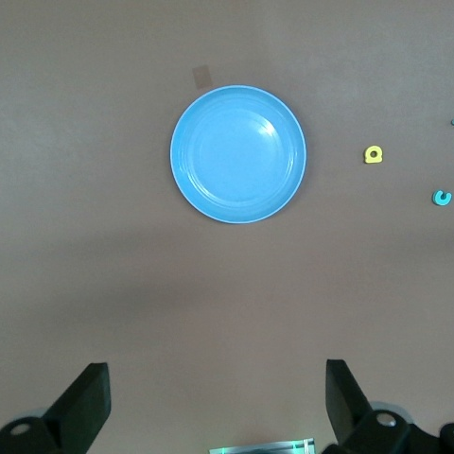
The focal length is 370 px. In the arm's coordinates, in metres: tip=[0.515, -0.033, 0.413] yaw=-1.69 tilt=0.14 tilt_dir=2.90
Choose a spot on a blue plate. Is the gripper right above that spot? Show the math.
Blue plate: at (238, 156)
Going straight down, the gripper lands at: (240, 211)
Offset right in the image ≈ -0.001 m
Offset up in the image ≈ 0.082 m
Image right, in the arm's axes = (cos(yaw), sin(yaw)) = (cos(-1.69), sin(-1.69)) = (-0.119, -0.993)
Image up, in the arm's axes = (-sin(yaw), cos(yaw)) = (0.993, -0.119)
Move = offset right · image right + offset up · image up = -0.001 · (-0.119, -0.993) + 0.082 · (0.993, -0.119) = (0.082, -0.009) m
New position = tip + move = (0.515, -0.033) + (0.082, -0.009) = (0.597, -0.042) m
Length of the move = √(0.082² + (-0.009)²) = 0.082 m
Lined up (within 0.02 m)? 0.082 ≥ 0.02, so no
